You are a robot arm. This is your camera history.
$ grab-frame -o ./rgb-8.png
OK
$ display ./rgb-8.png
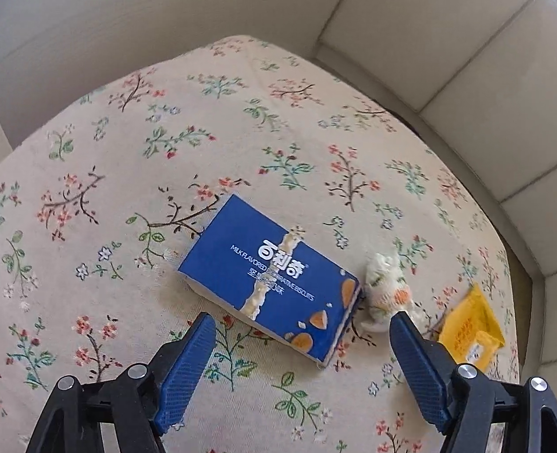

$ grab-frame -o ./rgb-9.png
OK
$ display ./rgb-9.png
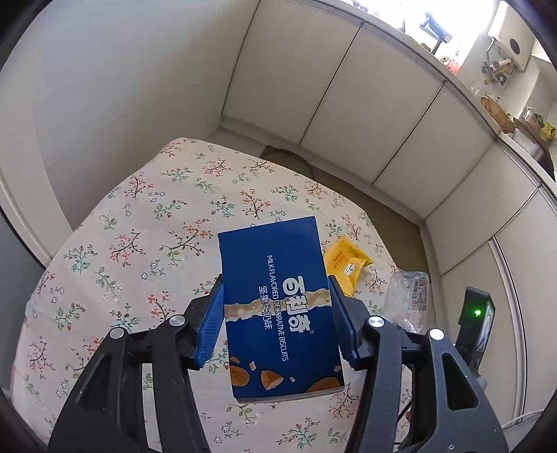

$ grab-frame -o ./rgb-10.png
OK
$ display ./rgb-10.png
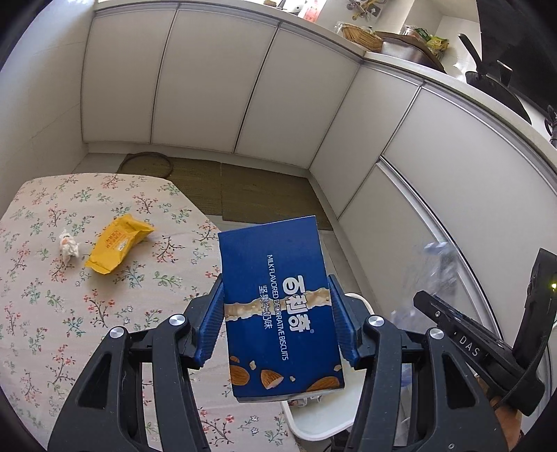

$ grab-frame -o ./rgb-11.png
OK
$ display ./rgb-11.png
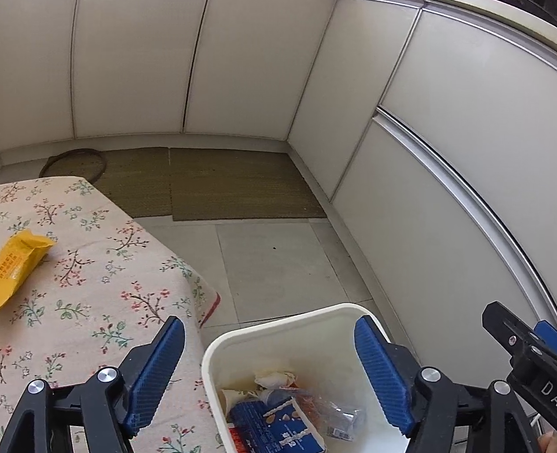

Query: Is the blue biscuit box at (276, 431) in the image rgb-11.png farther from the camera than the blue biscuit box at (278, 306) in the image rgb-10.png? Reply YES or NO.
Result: YES.
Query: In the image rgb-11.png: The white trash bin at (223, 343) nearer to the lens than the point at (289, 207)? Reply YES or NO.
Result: YES.
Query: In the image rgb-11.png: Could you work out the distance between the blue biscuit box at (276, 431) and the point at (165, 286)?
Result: 27.6 cm.
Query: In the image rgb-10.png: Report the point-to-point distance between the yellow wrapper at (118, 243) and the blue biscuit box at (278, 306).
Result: 30.1 cm.
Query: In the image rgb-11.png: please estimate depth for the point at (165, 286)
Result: 27.7 cm.
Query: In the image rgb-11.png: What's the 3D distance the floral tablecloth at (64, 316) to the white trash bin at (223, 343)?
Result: 17.5 cm.
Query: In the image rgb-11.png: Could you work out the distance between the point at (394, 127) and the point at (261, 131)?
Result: 56.1 cm.
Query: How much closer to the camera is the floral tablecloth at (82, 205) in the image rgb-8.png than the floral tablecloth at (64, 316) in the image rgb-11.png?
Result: 5.9 cm.
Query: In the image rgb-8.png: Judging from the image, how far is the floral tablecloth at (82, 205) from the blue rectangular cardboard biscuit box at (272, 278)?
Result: 13.4 cm.
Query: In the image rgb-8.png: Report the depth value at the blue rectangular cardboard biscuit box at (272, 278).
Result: 14.7 cm.
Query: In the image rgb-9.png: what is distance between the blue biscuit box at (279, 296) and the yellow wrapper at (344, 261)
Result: 26.5 cm.
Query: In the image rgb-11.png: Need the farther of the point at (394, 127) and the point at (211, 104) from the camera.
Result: The point at (211, 104).
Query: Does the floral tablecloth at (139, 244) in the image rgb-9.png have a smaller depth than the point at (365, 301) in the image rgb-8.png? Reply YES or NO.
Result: NO.
